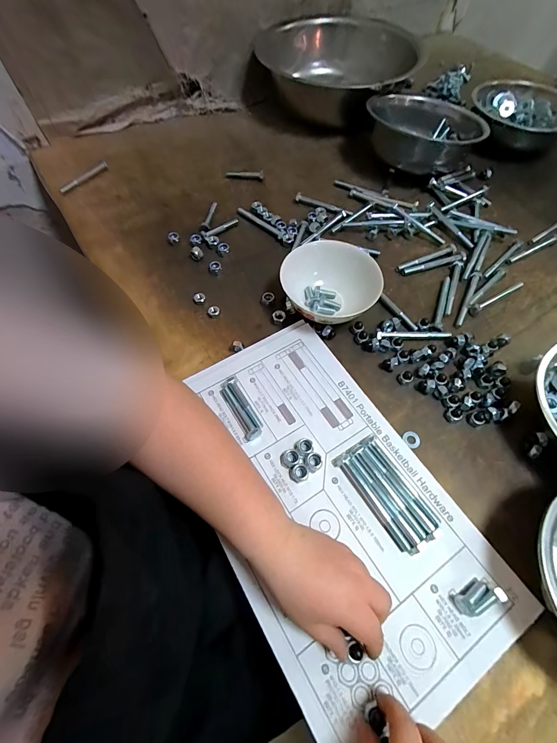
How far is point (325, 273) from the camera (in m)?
0.42
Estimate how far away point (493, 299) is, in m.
0.48
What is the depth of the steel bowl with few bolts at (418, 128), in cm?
63.6
